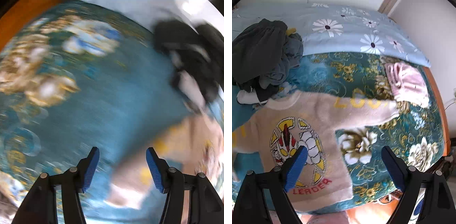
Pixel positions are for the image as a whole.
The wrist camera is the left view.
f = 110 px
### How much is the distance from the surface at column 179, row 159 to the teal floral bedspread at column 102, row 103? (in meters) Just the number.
0.255

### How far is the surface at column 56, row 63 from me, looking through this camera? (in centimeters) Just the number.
19.9

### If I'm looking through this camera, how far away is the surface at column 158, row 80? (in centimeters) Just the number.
27.3

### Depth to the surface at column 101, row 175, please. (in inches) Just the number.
7.4

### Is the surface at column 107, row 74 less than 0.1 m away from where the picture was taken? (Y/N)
N

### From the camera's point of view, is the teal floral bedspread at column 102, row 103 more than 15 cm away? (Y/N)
Y

